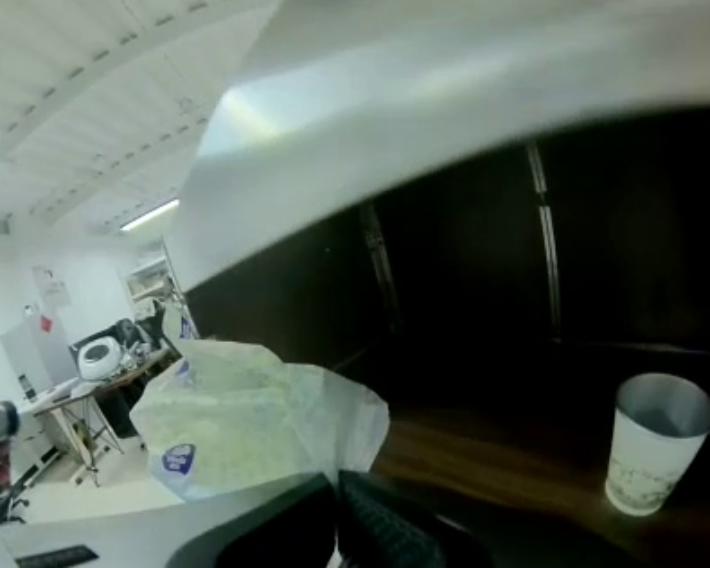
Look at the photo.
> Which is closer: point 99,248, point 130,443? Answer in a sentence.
It's point 130,443.
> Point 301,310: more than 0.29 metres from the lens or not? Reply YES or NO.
YES.
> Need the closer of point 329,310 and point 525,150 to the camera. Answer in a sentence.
That would be point 525,150.
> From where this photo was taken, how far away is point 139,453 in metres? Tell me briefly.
About 1.53 metres.
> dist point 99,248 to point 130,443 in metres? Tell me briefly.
Around 2.39 metres, point to point.
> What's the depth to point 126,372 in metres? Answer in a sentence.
It's 1.29 metres away.
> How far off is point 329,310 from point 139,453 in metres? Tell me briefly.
Roughly 2.32 metres.
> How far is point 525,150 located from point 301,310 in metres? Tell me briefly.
About 0.44 metres apart.
